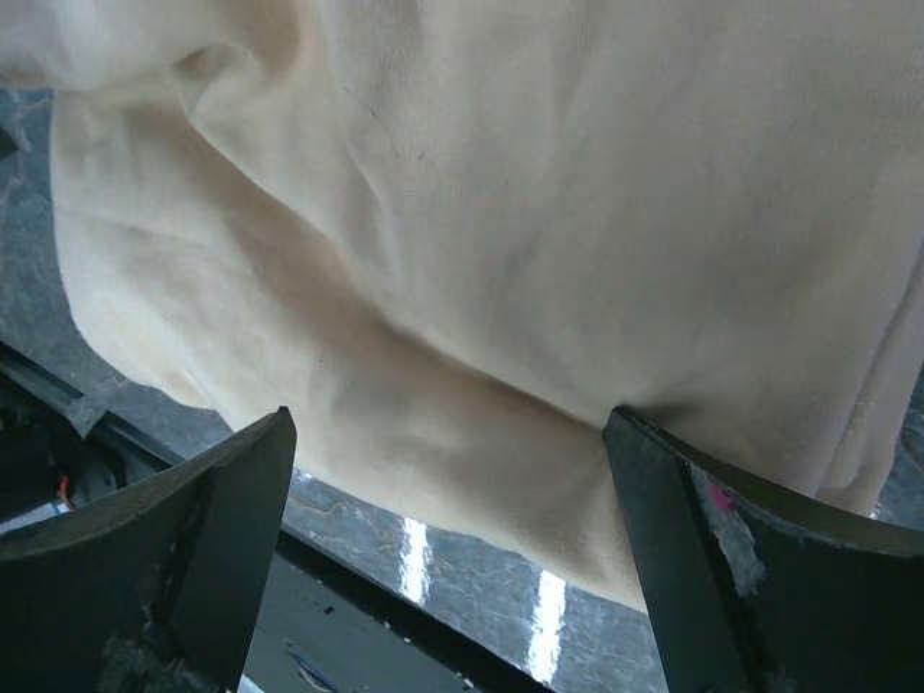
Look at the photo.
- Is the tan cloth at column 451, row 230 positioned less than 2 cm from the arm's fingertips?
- no
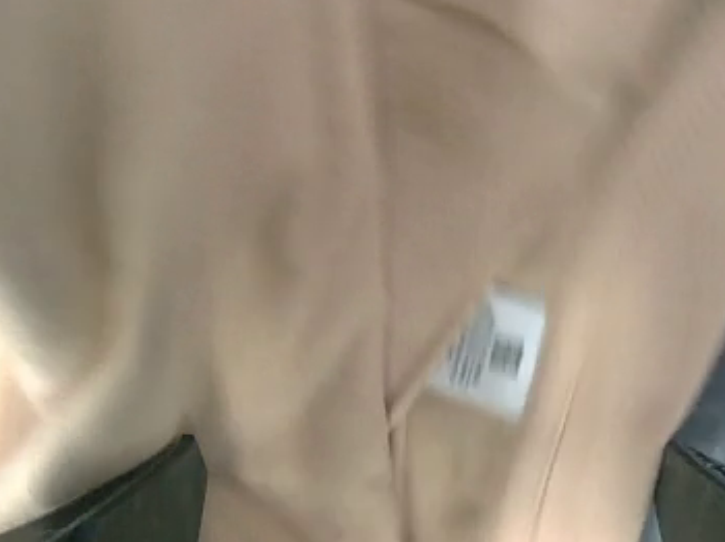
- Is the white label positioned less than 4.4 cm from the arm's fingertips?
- yes
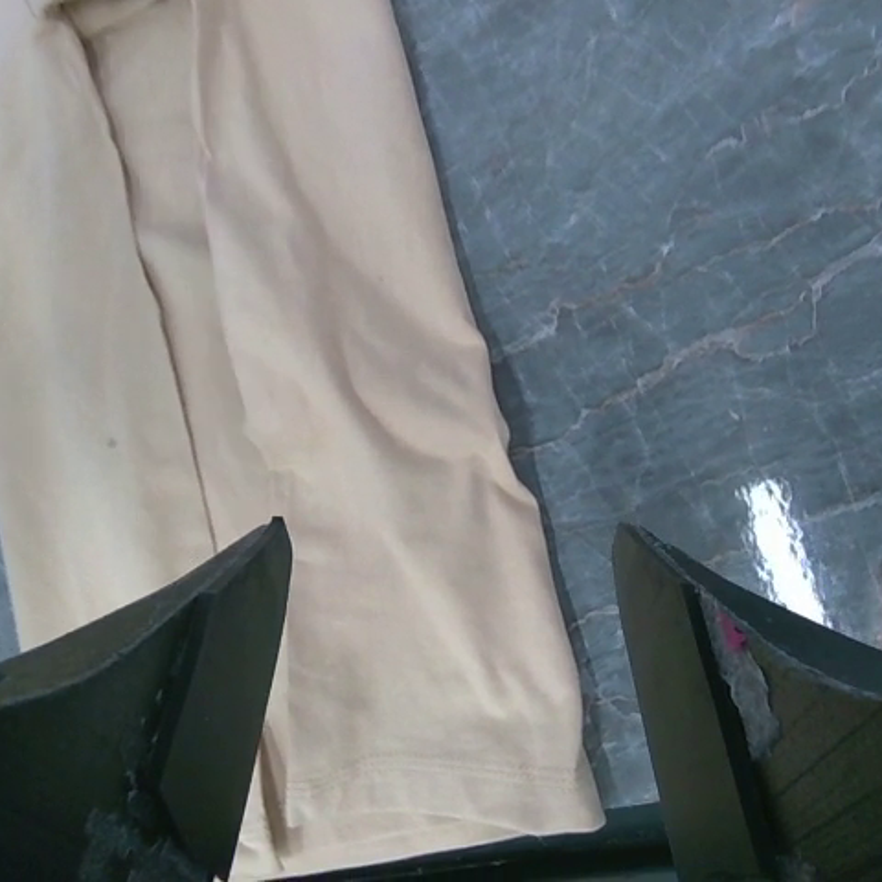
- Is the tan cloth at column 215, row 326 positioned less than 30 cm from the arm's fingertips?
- yes
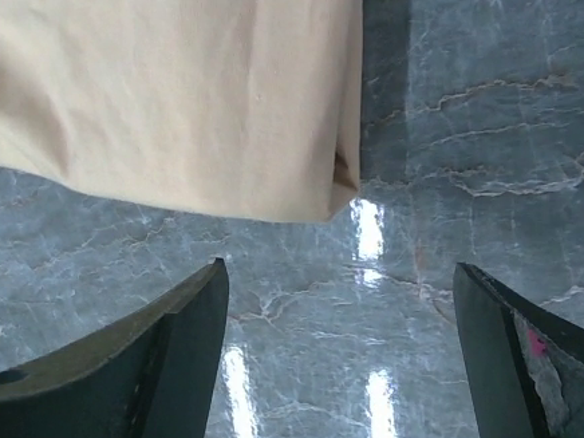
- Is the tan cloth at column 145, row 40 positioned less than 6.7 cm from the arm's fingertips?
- no
